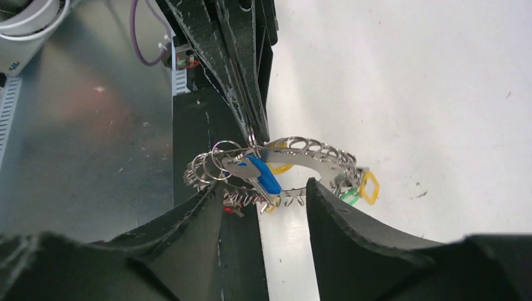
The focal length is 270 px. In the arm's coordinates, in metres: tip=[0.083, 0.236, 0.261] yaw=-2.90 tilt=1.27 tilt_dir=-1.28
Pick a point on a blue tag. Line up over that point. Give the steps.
Blue tag: pixel (263, 177)
Going straight down, the gripper lands at: (271, 197)
Gap right in the picture ≈ -0.004 m
Gap up in the picture ≈ 0.010 m
Picture right, in the arm's axes = (cos(yaw), sin(yaw)) = (cos(-2.90), sin(-2.90)) = (-0.971, -0.239)
Picture up, in the arm's axes = (-sin(yaw), cos(yaw)) = (0.239, -0.971)
Move = gap right × picture right + gap up × picture up = -0.004 × (-0.971, -0.239) + 0.010 × (0.239, -0.971) = (0.006, -0.009) m
Target = tip + move = (0.083, 0.236) + (0.006, -0.009) = (0.089, 0.227) m
Distance to move = √(0.006² + (-0.009)²) = 0.011 m
Lined up already (within 0.02 m)? 0.011 < 0.02, so yes
